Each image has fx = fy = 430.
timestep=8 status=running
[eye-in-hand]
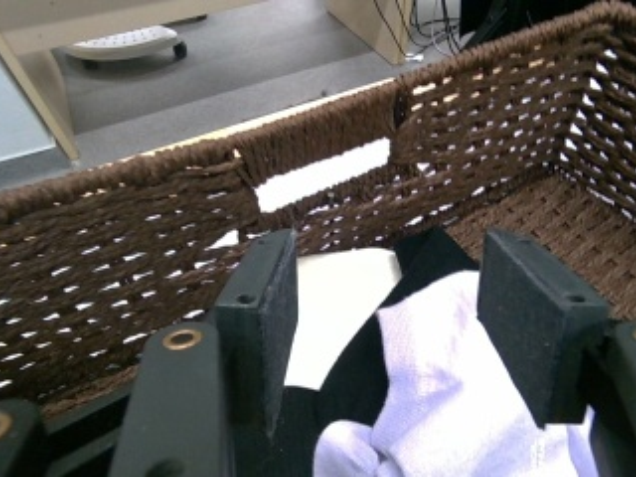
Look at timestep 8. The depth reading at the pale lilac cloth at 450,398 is 169 millimeters.
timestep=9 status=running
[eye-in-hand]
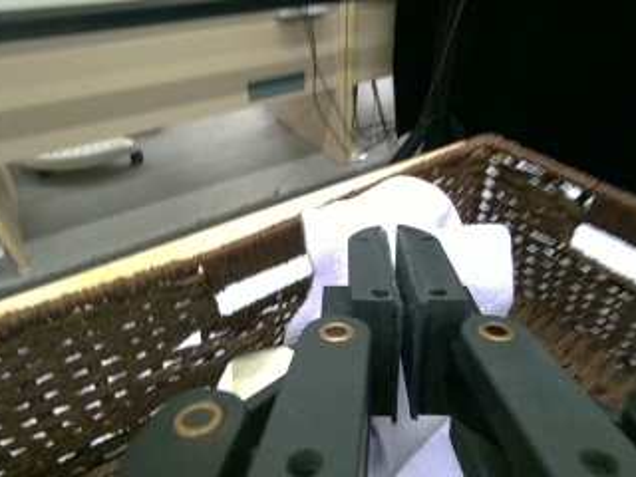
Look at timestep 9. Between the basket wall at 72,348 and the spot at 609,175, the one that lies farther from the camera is the spot at 609,175.
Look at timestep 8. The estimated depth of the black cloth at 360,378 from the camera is 201 millimeters.
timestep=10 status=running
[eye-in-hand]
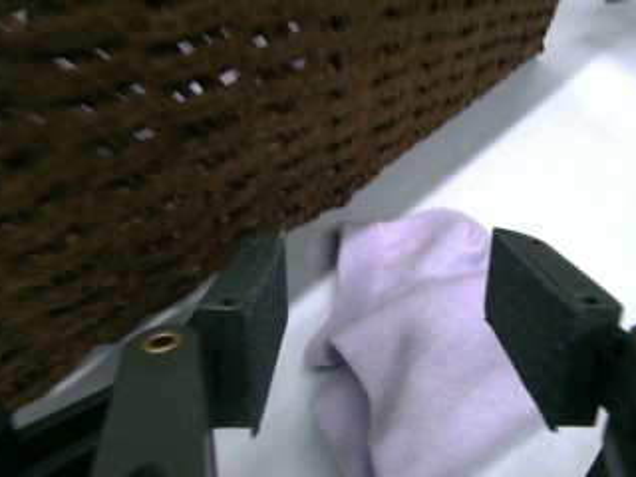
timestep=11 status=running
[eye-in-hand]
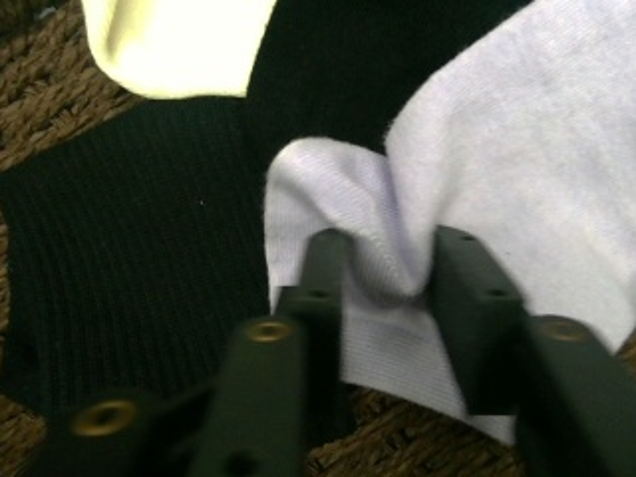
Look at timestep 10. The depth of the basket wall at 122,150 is 107 millimeters.
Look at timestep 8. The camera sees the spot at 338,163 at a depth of 220 millimeters.
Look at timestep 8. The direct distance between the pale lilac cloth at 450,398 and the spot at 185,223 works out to 136 millimeters.
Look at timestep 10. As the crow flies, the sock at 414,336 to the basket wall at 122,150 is 105 millimeters.
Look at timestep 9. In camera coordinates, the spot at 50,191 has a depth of 1690 millimeters.
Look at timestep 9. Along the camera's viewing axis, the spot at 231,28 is 1286 millimeters out.
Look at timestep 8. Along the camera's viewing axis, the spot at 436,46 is 1600 millimeters out.
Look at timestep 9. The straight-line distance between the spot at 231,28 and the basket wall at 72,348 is 1271 millimeters.
